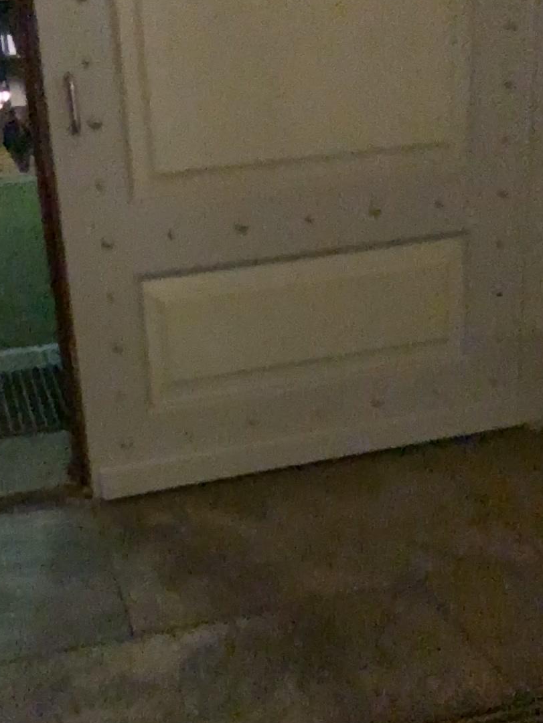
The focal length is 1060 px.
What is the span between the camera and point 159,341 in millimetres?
2993

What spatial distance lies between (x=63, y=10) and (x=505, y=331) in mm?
1604

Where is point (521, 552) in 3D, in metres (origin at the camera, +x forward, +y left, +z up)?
(2.68, -0.63, -0.48)

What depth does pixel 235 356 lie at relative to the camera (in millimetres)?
3072

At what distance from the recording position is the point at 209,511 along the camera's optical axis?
2949mm

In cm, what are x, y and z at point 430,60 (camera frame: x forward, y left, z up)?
(298, -44, 83)

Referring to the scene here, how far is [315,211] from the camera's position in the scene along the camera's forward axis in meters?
3.01

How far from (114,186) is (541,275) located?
133cm

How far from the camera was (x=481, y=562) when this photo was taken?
2641 millimetres

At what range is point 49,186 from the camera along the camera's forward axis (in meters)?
2.78

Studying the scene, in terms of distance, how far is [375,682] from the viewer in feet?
7.19

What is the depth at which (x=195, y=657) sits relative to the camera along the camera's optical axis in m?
2.30

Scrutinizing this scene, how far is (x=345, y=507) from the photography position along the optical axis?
295 cm

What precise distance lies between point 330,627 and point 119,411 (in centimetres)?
96

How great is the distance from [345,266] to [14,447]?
4.05 ft

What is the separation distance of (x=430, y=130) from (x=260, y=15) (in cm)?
59

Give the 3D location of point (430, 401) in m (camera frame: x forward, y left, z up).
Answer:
(3.30, -0.49, -0.13)
